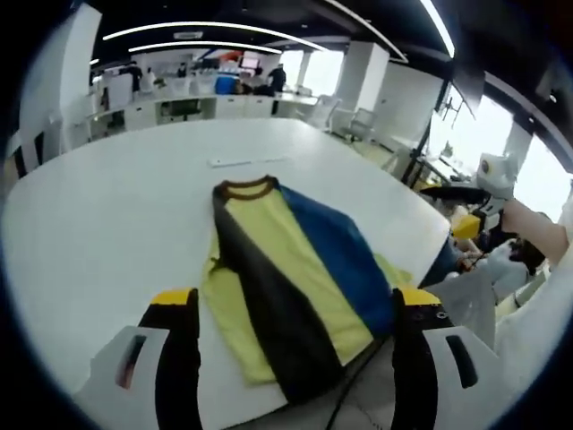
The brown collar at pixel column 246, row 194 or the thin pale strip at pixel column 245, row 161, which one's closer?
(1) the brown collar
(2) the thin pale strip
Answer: (1)
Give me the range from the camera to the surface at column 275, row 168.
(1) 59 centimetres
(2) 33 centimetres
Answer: (1)
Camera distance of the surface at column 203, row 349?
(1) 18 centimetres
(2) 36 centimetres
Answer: (1)
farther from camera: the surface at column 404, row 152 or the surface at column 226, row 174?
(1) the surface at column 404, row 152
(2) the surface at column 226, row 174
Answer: (1)
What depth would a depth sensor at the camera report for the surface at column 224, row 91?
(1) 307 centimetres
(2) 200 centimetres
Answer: (2)
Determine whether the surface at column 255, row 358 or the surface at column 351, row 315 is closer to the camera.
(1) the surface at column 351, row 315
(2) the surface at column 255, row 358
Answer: (2)
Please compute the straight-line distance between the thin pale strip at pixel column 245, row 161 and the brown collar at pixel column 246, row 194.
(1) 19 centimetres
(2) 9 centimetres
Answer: (1)
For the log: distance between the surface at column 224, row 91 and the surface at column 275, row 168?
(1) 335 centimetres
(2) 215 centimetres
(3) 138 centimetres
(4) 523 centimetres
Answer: (2)
